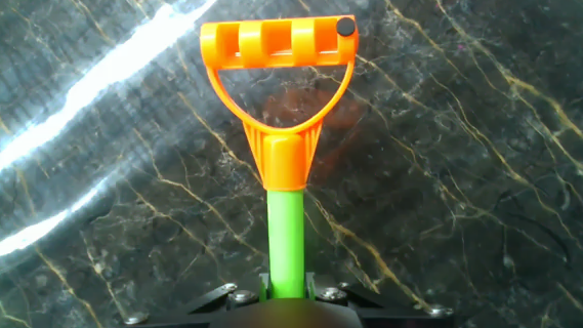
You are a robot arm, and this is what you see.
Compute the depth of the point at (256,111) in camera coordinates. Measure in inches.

12.5 inches.

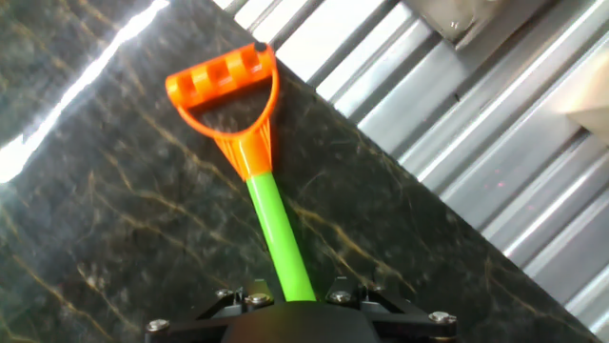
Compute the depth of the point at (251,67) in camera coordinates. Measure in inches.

12.0 inches.

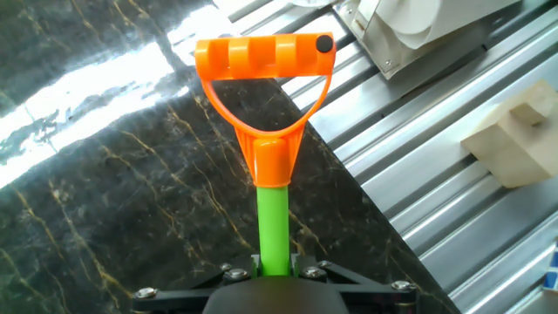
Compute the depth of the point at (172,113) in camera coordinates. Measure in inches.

14.3 inches.

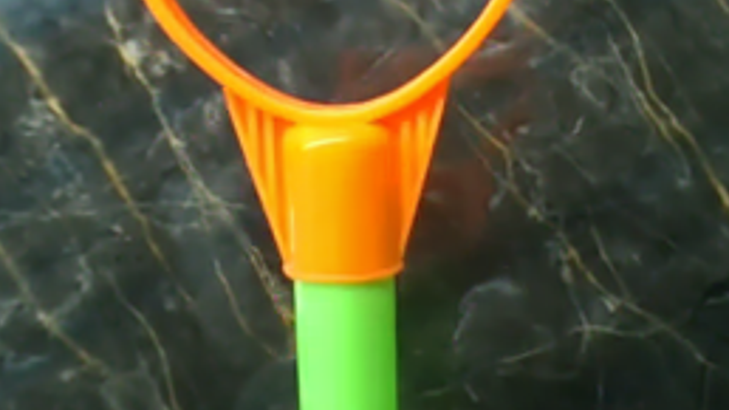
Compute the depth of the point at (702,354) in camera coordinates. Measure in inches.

12.5 inches.

